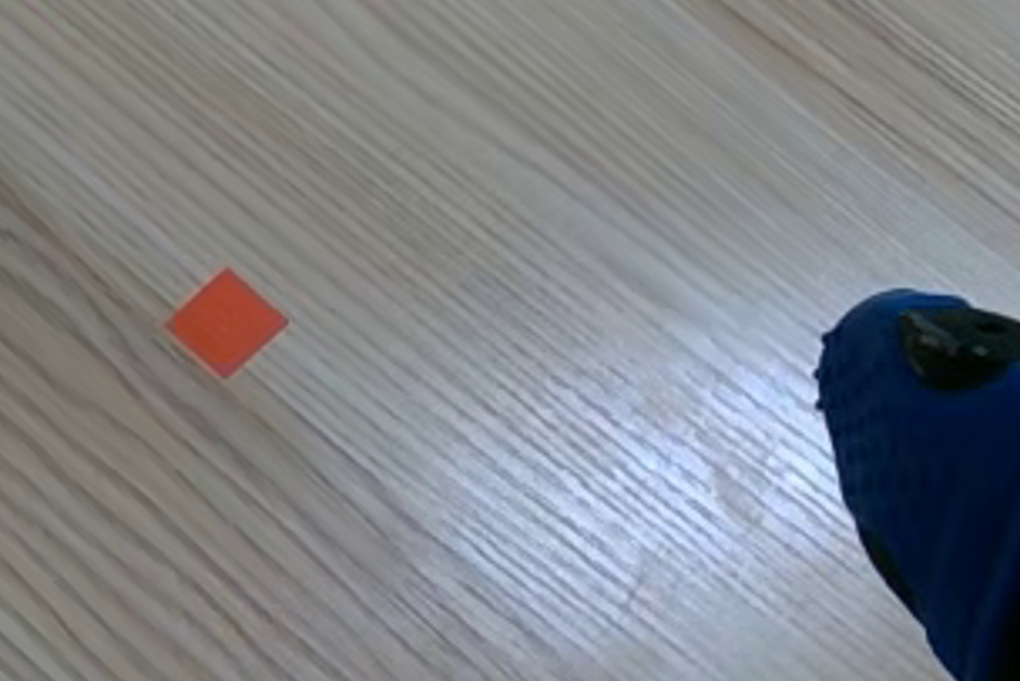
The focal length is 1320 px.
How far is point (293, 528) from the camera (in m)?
0.289
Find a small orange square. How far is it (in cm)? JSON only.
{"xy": [229, 323], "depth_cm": 30.4}
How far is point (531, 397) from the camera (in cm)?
31.1
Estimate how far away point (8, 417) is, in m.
0.287
